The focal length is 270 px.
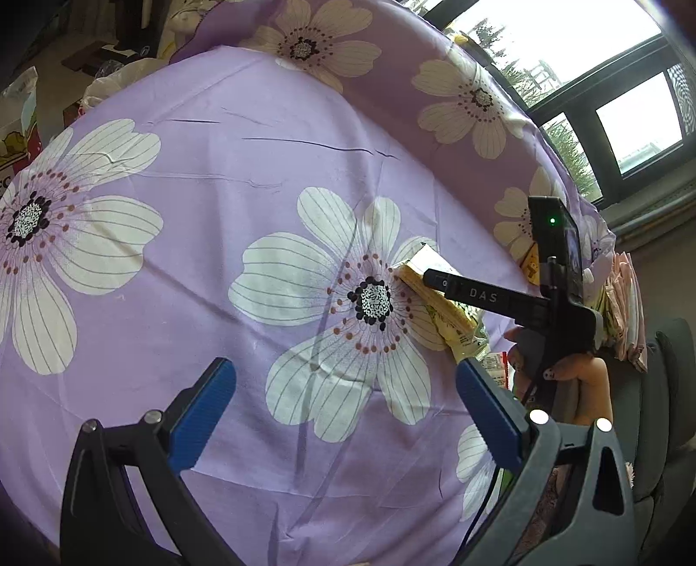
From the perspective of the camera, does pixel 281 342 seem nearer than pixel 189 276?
No

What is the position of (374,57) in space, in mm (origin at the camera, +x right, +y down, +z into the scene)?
(43, -385, 329)

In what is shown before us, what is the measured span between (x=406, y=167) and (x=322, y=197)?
18.0 cm

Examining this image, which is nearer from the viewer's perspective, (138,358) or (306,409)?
(138,358)

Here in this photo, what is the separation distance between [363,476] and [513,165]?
22.01 inches

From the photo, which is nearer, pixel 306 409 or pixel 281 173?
pixel 306 409

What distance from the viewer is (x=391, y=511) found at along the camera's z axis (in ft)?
0.573

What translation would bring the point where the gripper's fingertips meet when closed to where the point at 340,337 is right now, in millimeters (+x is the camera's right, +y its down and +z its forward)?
(-7, 8, 84)

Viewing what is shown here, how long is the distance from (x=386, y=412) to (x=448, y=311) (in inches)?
4.67

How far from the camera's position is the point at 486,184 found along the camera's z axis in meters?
0.451

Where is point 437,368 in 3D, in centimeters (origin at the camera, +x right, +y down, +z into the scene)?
(9.5, 8.9, 26.7)

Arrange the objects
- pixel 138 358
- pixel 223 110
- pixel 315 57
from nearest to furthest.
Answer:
pixel 138 358
pixel 223 110
pixel 315 57

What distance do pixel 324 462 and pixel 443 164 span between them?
48.0cm

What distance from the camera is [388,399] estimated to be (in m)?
0.218

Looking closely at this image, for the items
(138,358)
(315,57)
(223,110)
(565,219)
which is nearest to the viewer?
(138,358)

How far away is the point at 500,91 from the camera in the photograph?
36.8 centimetres

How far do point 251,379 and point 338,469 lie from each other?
98 millimetres

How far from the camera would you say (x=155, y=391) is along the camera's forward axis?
0.124m

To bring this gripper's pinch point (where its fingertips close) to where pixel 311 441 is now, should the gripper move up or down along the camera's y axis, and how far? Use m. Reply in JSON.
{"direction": "down", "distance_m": 0.080}

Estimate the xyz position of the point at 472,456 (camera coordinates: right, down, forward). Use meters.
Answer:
(0.150, 0.208, 0.250)

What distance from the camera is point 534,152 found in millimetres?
403

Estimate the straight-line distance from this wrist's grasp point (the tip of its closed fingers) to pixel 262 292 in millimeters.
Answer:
92

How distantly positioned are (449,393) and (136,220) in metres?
0.336

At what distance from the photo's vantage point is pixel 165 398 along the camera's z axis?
0.127m

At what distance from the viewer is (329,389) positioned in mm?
194

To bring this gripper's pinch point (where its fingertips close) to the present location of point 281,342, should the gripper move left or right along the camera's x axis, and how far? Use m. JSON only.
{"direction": "left", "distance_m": 0.049}

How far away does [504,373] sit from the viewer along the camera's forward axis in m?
0.321
